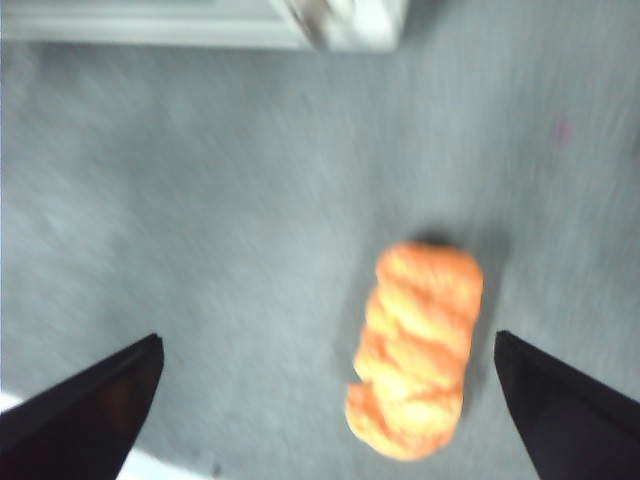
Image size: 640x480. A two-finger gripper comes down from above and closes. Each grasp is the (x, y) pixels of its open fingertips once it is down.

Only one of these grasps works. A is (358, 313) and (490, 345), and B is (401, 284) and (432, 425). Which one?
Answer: A

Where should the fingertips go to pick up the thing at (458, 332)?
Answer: [[352, 328], [490, 369]]

